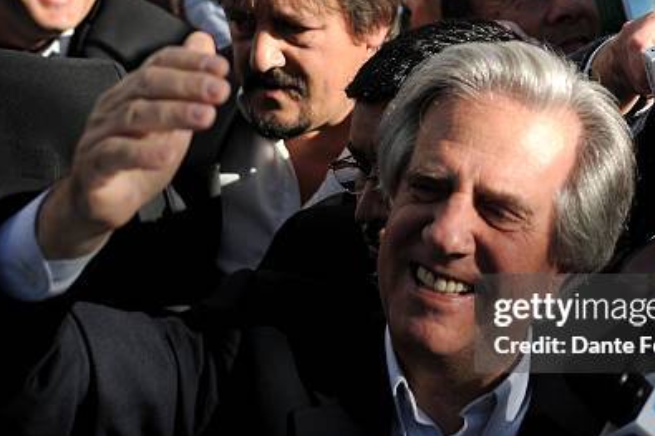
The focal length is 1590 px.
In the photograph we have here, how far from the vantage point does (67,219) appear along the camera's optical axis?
1860 mm

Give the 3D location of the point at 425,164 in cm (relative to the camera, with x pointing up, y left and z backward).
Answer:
(8, -14, -226)

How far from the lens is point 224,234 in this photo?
128 inches

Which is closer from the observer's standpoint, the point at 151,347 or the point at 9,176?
the point at 151,347

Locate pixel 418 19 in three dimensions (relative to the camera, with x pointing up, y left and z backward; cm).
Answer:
(52, -24, -414)

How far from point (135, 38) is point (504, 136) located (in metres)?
1.86

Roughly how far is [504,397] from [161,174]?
2.22 feet

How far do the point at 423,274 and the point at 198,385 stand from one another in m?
0.36

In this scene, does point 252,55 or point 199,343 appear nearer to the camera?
point 199,343

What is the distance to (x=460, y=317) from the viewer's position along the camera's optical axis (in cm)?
218

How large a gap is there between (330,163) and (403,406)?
1.09 m

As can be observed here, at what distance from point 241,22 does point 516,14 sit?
669 mm

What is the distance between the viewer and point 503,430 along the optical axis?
7.31 feet

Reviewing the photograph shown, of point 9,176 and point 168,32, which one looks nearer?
point 9,176

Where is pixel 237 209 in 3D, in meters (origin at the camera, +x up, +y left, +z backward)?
(0.02, 0.18, -3.28)

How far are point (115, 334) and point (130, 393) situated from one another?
0.27ft

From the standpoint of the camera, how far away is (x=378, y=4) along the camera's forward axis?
3412 millimetres

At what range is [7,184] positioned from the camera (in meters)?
2.84

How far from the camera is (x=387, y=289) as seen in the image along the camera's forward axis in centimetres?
224

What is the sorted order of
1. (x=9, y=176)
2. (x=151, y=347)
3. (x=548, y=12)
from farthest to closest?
1. (x=548, y=12)
2. (x=9, y=176)
3. (x=151, y=347)

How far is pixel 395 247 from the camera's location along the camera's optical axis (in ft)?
7.32

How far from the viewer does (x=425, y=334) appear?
218 centimetres

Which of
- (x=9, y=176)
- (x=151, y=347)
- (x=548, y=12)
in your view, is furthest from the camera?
(x=548, y=12)
